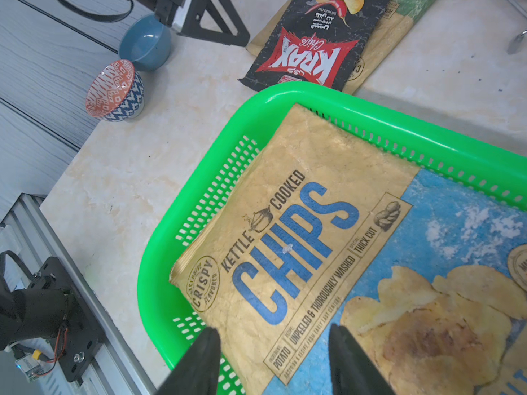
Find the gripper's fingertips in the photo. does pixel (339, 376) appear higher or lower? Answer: lower
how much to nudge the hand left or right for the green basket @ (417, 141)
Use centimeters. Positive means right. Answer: 10.9
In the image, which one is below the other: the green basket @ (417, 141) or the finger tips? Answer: the finger tips
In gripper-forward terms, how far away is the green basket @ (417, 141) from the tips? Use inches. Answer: 4.8
